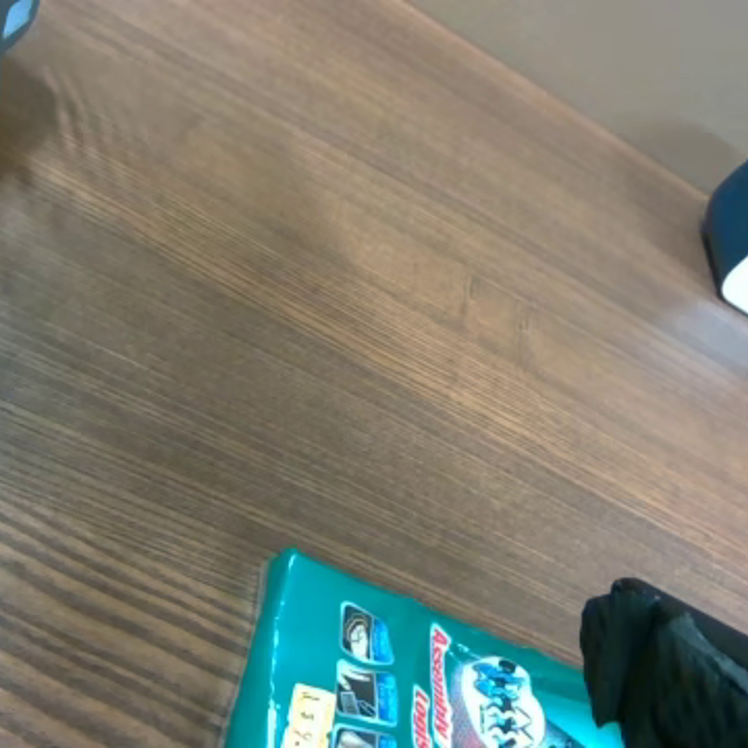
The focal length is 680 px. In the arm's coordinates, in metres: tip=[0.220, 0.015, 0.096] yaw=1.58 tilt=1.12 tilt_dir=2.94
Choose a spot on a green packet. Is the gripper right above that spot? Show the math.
Green packet: at (375, 674)
Where the gripper would land: (109, 723)
Error right in the image ≈ 0.070 m
Error up in the image ≈ 0.015 m
Image right, in the arm's axes = (cos(yaw), sin(yaw)) = (cos(1.58), sin(1.58)) = (-0.009, 1.000)
Image up, in the arm's axes = (-sin(yaw), cos(yaw)) = (-1.000, -0.009)
Move = error right * image right + error up * image up = 0.070 * (-0.009, 1.000) + 0.015 * (-1.000, -0.009) = (-0.016, 0.070) m
Goal = tip + move = (0.220, 0.015) + (-0.016, 0.070) = (0.204, 0.085) m
Distance to move = sqrt((-0.016)^2 + 0.070^2) = 0.072 m
Lined up (within 0.02 m)? 0.072 >= 0.02, so no
